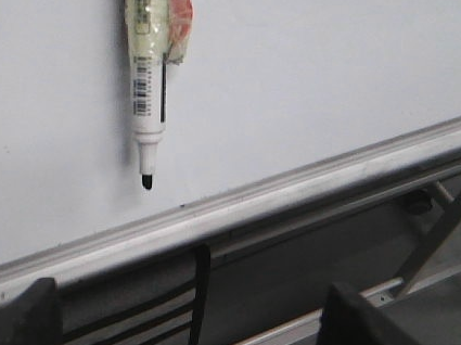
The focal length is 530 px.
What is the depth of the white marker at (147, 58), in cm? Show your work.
Actual size ≈ 1.4 cm
Edge pixels: (130, 58), (166, 58)
Apparent size = 166 − 130 = 36 px
Depth = focal length × actual size / apparent size = 530 × 1.4 / 36 = 20.6 cm
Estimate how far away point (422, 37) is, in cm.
28.6
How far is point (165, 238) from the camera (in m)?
0.261
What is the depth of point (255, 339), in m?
0.622
